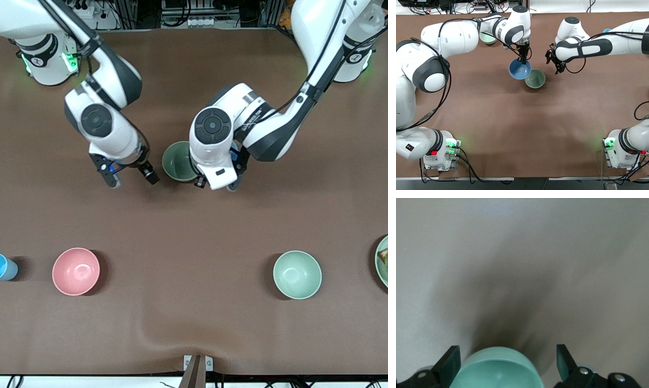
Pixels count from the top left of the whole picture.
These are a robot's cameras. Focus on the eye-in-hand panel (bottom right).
> Estimate the left/right move needed to align the gripper with the green bowl at column 496, row 369.
[1] 2 cm right [2] 2 cm left
[2]
